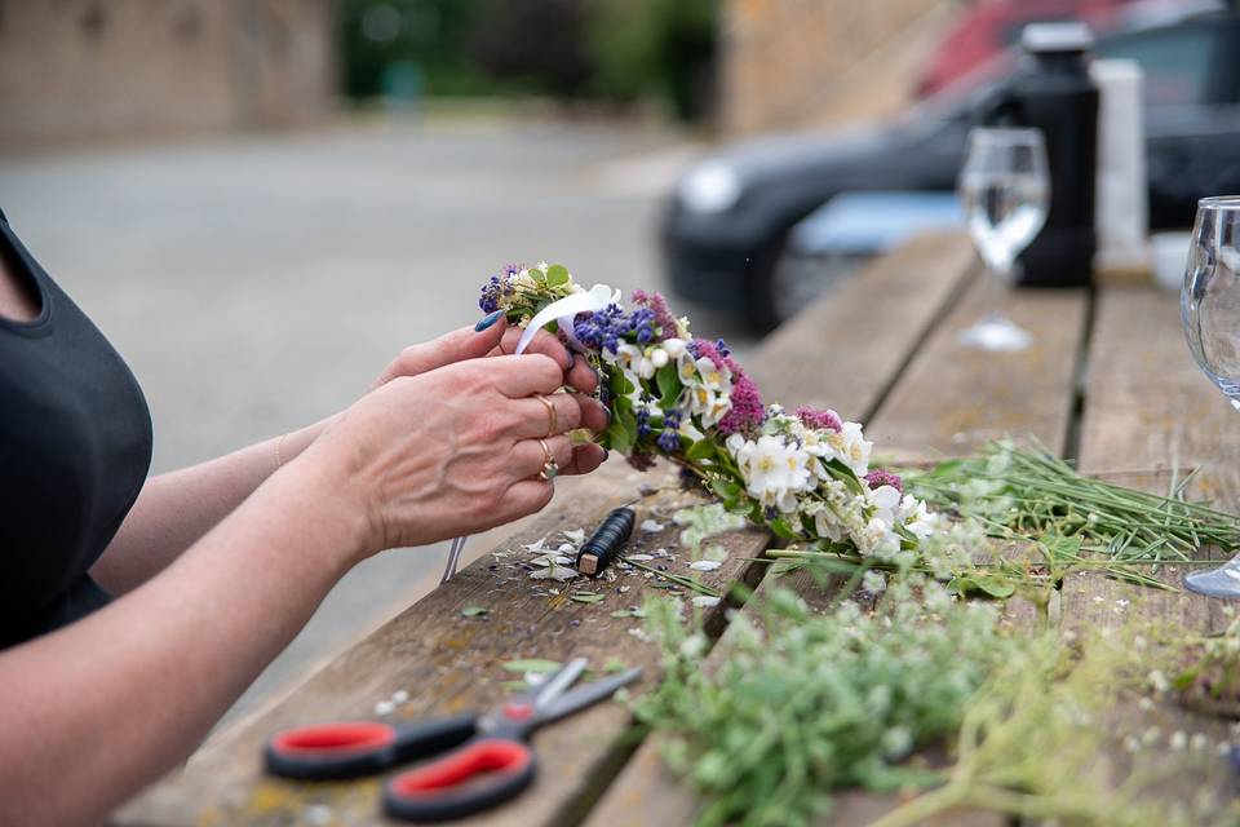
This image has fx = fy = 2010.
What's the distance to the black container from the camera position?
2.0 m.
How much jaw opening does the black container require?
0.1 m.
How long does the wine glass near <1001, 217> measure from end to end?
0.2 m.
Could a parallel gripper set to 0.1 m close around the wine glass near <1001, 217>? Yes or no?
Yes.
